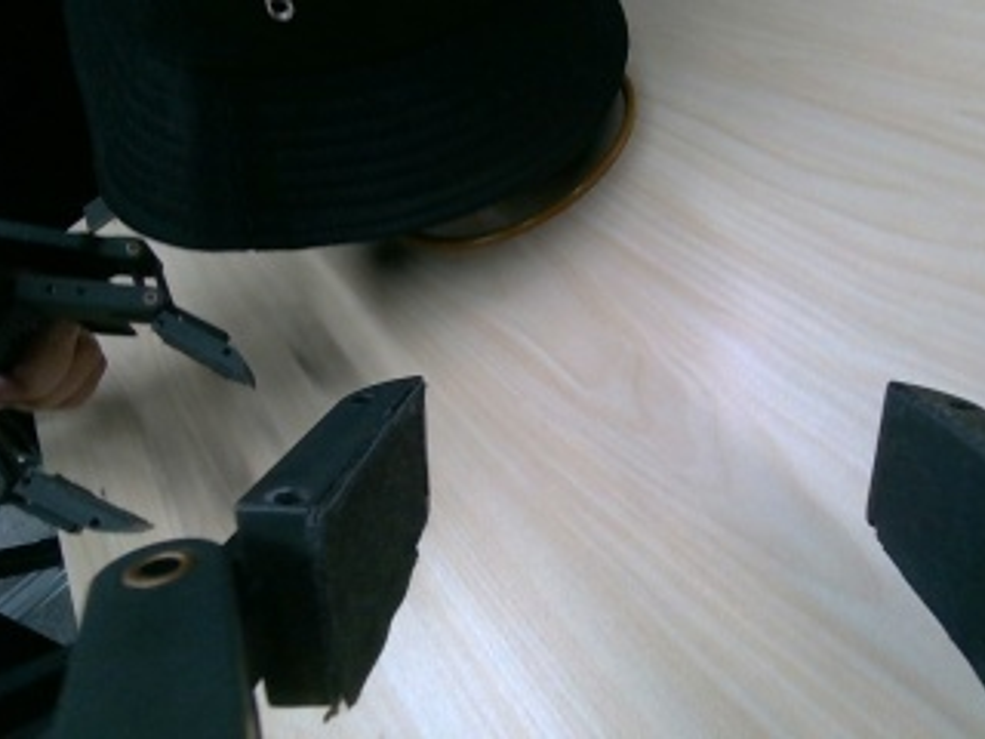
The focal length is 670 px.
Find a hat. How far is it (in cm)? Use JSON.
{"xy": [309, 121], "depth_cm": 24.5}
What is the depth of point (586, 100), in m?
0.29
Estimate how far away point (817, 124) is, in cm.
30.5
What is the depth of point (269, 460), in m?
0.31
